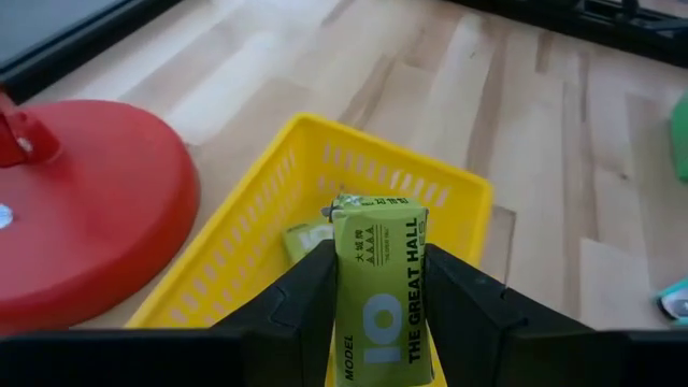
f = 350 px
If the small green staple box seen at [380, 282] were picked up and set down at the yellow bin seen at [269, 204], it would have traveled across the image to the left.
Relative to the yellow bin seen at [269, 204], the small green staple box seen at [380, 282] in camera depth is closer.
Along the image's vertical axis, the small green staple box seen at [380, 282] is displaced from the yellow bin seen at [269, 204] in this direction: down.
